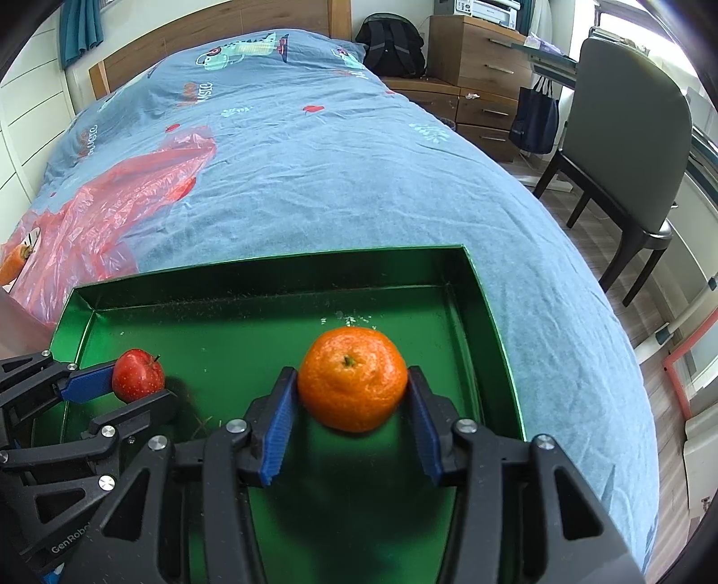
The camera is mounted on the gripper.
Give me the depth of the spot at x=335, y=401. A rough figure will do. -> Roughly 10 centimeters from the viewpoint.
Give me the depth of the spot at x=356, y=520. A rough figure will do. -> Roughly 10 centimeters from the viewpoint.
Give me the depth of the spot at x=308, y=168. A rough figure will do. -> Roughly 26 centimeters from the viewpoint.
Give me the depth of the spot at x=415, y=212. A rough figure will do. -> Roughly 21 centimeters from the viewpoint.
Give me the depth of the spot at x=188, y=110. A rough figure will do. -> Roughly 56 centimeters from the viewpoint.
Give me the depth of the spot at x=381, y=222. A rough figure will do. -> Roughly 20 centimeters from the viewpoint.
